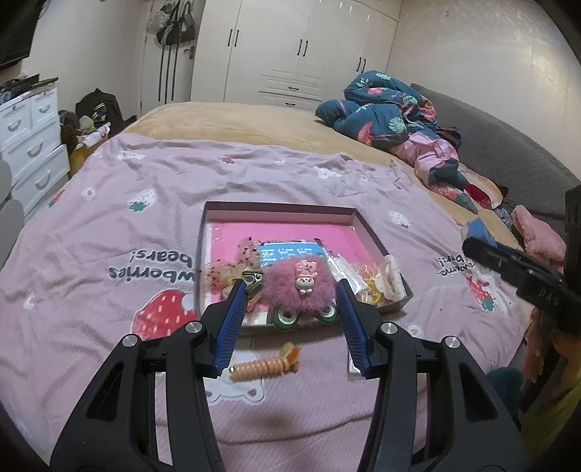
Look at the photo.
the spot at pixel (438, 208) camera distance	63.0 centimeters
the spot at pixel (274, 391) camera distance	19.3 centimeters
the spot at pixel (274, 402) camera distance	18.3 centimeters
